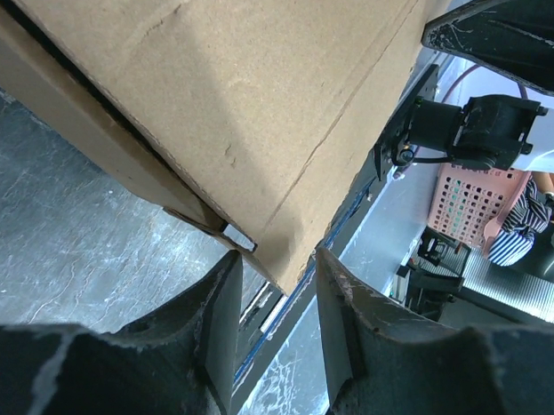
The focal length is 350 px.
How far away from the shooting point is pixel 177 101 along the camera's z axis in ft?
0.27

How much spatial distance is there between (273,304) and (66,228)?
23.7cm

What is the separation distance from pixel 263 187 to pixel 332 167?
0.05 meters

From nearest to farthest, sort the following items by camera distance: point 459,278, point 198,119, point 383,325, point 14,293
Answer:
point 383,325, point 198,119, point 14,293, point 459,278

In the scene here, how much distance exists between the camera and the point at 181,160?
88 mm

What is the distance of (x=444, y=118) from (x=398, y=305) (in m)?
0.43

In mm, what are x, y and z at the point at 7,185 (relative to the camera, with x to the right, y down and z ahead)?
(-101, -8, 130)

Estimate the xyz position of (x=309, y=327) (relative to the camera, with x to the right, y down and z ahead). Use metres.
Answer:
(0.044, 0.160, 0.461)

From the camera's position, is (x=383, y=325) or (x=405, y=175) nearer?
(x=383, y=325)

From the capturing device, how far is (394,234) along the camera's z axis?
0.69 metres

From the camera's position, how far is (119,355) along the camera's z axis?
43 mm

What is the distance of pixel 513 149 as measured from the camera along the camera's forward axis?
1.278 feet

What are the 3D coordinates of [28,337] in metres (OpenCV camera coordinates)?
(-0.024, 0.013, 0.034)

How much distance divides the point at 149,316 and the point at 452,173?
873 millimetres

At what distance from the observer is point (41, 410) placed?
0.03m

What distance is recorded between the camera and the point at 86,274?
0.557ft

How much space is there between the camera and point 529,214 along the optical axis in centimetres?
78.6

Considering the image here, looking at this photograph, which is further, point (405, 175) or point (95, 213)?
point (405, 175)

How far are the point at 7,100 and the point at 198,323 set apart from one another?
10.9 cm

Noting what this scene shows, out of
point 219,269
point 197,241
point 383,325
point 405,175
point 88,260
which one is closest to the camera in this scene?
point 383,325

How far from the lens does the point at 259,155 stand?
114mm

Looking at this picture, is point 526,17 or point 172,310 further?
point 526,17
